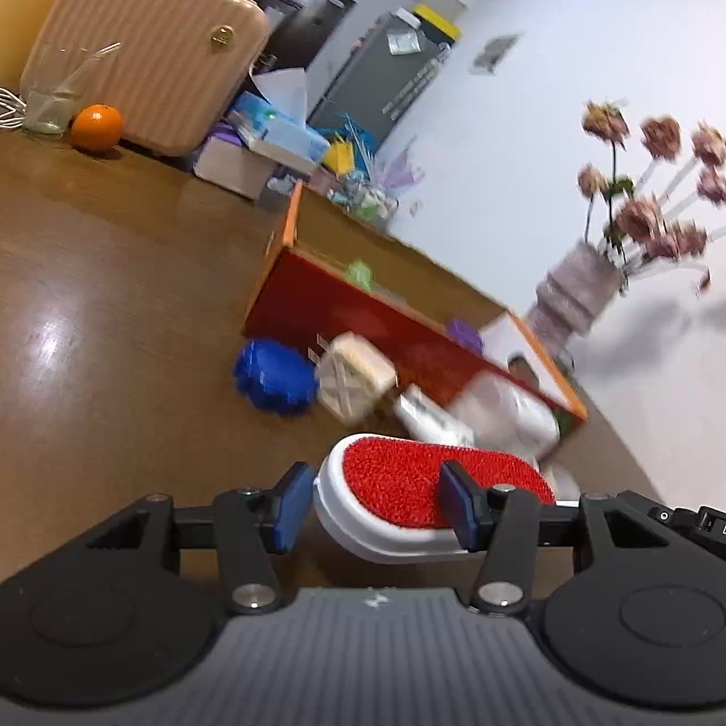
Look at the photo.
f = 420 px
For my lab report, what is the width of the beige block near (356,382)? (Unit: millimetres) Something like 46 millimetres.
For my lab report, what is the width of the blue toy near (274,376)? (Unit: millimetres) Something like 52 millimetres.
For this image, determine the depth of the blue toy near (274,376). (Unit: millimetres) Looks like 233 millimetres.
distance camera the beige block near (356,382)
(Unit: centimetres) Roughly 25.7 centimetres from the viewpoint.
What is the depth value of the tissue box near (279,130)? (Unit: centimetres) I'd say 43.3 centimetres.
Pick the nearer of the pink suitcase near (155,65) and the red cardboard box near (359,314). That would be the red cardboard box.
